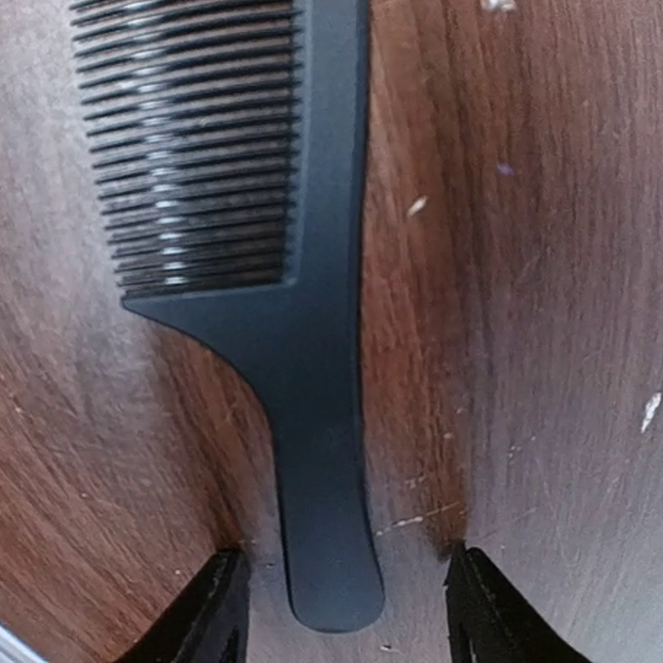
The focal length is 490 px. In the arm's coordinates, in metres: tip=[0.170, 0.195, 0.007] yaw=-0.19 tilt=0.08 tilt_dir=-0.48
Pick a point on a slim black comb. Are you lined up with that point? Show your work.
Slim black comb: pixel (224, 82)
Going straight down, the gripper lands at: (347, 567)
Gap right in the picture ≈ -0.013 m
Gap up in the picture ≈ 0.090 m
Picture right, in the arm's axes = (cos(yaw), sin(yaw)) = (cos(-0.19), sin(-0.19)) = (0.982, -0.189)
Picture up, in the arm's axes = (-sin(yaw), cos(yaw)) = (0.189, 0.982)
Move = gap right × picture right + gap up × picture up = -0.013 × (0.982, -0.189) + 0.090 × (0.189, 0.982) = (0.004, 0.091) m
Target = tip + move = (0.170, 0.195) + (0.004, 0.091) = (0.174, 0.286) m
Distance to move = √(0.004² + 0.091²) = 0.091 m
Lined up (within 0.02 m)? 0.091 ≥ 0.02, so no
